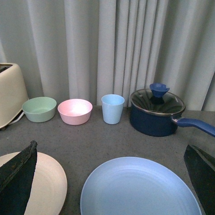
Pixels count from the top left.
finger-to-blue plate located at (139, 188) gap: 33.2 cm.
